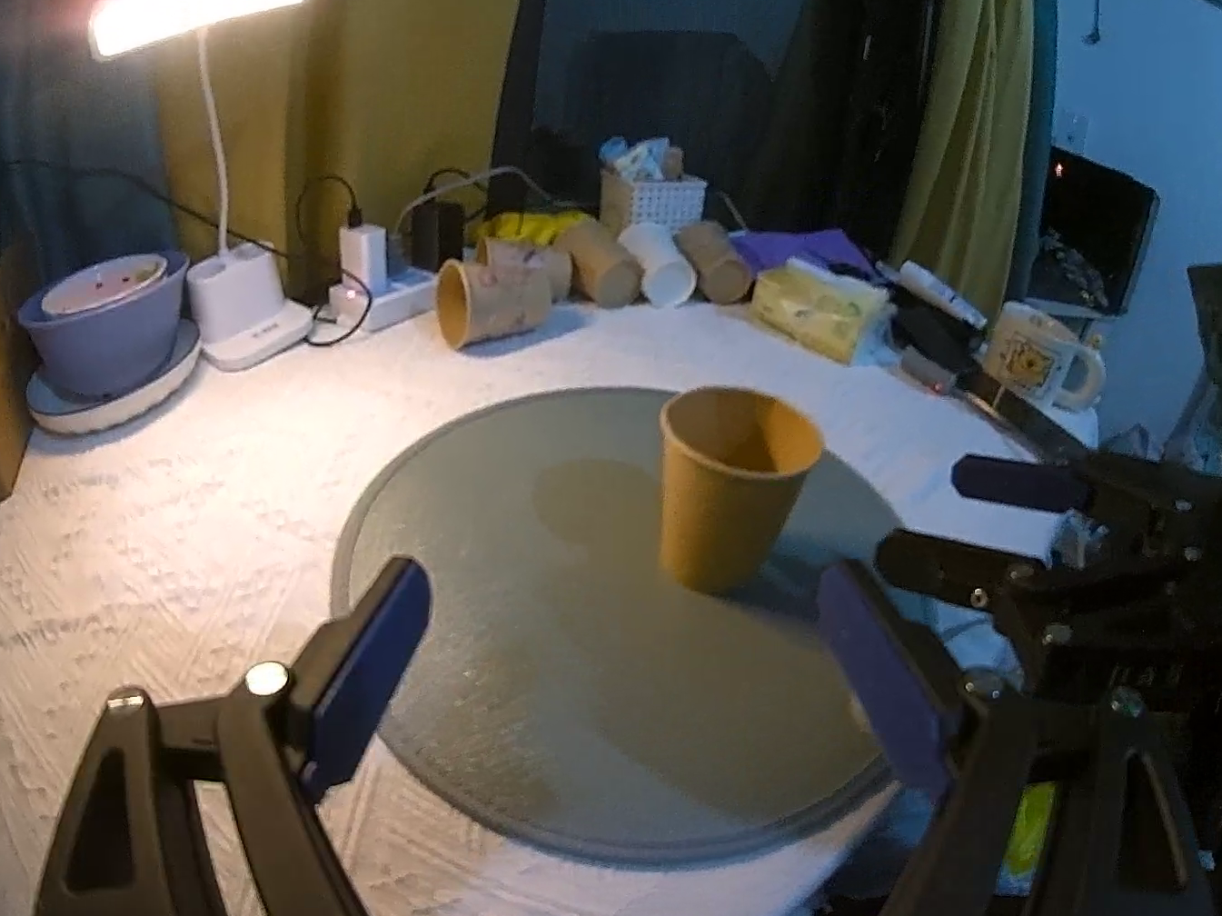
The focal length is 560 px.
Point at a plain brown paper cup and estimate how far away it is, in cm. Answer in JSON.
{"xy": [606, 273], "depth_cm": 51.7}
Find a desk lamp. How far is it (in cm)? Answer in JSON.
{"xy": [243, 309], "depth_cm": 39.5}
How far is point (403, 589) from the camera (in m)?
0.10
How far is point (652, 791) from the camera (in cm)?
17.0
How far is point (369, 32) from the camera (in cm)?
36.9
